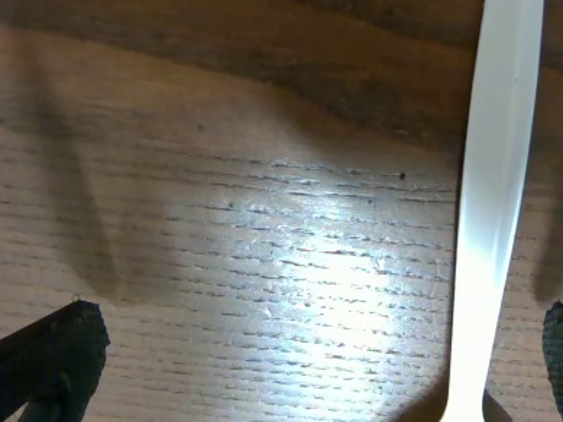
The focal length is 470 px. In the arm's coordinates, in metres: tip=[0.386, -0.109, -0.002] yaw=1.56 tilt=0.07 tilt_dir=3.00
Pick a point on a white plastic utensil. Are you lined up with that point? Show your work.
White plastic utensil: at (513, 9)
Spot straight below the gripper: (313, 301)
Offset right in the image ~ 0.032 m
Offset up in the image ~ 0.061 m
Image right, in the arm's axes = (cos(yaw), sin(yaw)) = (cos(1.56), sin(1.56)) = (0.011, 1.000)
Image up, in the arm's axes = (-sin(yaw), cos(yaw)) = (-1.000, 0.011)
Move = offset right * image right + offset up * image up = 0.032 * (0.011, 1.000) + 0.061 * (-1.000, 0.011) = (-0.061, 0.033) m
Target = tip + move = (0.386, -0.109) + (-0.061, 0.033) = (0.325, -0.076) m
Distance to move = sqrt((-0.061)**2 + 0.033**2) = 0.069 m
Lined up (within 0.02 m)? 0.069 >= 0.02, so no
